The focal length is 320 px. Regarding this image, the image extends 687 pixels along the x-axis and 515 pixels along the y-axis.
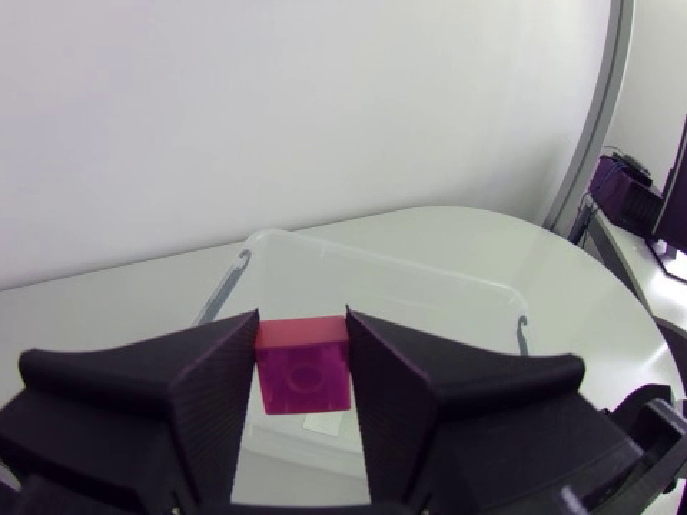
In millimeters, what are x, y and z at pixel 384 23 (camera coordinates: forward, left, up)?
(439, -82, 387)

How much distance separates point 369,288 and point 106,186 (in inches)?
15.91

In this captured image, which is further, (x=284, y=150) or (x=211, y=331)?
(x=284, y=150)

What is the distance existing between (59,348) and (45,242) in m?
0.186

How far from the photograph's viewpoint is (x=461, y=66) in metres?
0.577

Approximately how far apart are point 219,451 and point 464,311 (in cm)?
29.4

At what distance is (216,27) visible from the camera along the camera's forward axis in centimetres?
32.8

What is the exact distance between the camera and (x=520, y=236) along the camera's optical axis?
2.401 ft

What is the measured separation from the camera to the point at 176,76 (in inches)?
13.53

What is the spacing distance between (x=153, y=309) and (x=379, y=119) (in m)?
0.508

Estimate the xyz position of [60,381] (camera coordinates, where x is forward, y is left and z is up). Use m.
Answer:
(0.034, 0.044, -0.021)

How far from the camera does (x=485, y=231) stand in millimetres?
724

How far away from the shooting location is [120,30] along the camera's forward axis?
0.853 feet

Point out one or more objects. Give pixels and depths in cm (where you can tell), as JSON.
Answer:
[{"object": "clear container", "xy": [431, 309]}, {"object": "brick", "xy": [302, 364], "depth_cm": 9.9}]

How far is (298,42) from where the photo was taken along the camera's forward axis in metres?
0.399

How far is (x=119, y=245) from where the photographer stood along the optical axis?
1.477ft

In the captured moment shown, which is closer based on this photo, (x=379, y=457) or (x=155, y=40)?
(x=379, y=457)

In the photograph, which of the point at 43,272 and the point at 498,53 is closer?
the point at 43,272
